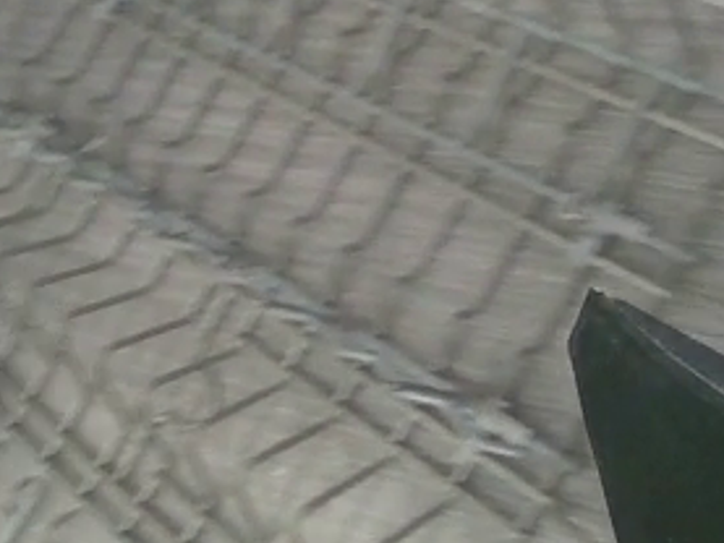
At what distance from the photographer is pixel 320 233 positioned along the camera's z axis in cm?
44.3

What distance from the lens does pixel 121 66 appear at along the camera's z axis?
51.4 centimetres

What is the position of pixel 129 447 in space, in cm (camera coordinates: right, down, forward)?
(-10.4, 7.8, 45.9)

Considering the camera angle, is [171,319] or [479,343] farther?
[171,319]

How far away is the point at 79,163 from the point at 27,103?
59mm

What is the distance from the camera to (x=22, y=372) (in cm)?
49.7

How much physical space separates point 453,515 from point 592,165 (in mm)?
142

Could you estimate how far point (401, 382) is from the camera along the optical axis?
41.0 centimetres

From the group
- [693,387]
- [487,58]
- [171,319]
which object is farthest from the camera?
[171,319]

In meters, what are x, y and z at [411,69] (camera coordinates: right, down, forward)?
(0.021, -0.088, 0.441)

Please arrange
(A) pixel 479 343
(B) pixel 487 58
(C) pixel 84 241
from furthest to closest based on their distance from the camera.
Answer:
(C) pixel 84 241, (B) pixel 487 58, (A) pixel 479 343

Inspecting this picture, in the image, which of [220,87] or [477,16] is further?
[220,87]

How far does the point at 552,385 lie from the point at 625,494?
0.254 meters

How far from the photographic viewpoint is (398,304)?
42.0cm

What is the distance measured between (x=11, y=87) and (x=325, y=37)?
0.195 meters

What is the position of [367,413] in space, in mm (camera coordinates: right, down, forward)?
(1, 56, 415)

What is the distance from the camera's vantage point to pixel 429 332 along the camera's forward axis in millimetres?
411

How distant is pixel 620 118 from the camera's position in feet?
1.300

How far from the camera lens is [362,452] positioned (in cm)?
41.2

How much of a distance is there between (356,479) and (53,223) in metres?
0.212

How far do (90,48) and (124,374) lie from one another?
177 mm

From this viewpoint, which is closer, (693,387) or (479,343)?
(693,387)

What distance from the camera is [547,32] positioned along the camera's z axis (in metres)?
0.409
